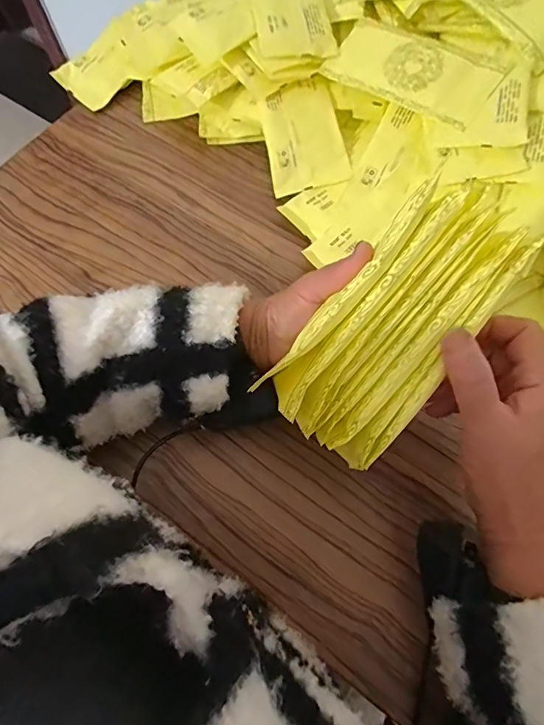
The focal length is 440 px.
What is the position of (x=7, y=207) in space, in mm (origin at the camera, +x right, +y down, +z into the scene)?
(-294, -172, 488)

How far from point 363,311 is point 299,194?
273mm

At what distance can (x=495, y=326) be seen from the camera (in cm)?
27.9

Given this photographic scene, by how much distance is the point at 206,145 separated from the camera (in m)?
0.52

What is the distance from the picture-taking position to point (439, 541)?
0.944 ft

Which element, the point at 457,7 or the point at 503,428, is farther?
the point at 457,7

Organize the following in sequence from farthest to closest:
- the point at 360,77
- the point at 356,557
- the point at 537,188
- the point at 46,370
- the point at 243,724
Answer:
1. the point at 360,77
2. the point at 537,188
3. the point at 356,557
4. the point at 46,370
5. the point at 243,724

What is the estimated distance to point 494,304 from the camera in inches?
9.93

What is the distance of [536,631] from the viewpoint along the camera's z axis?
228 millimetres

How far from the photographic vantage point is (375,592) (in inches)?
13.22

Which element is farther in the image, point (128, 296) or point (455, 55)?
point (455, 55)

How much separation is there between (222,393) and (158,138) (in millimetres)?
375

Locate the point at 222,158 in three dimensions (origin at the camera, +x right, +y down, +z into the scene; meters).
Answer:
(-0.059, -0.241, 0.520)

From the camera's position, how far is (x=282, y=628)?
30.2cm

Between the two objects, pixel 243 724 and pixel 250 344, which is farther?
pixel 250 344

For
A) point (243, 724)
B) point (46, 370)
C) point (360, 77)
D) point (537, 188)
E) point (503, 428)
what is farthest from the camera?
point (360, 77)

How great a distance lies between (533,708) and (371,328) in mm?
210

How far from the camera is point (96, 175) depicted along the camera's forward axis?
0.50 m

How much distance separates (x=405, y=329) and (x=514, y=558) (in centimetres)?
13.8

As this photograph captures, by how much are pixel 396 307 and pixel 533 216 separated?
0.26m

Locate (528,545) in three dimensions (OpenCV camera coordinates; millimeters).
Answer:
(140, 100, 240)

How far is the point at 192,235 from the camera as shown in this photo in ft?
1.54

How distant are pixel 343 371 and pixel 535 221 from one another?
0.29 meters
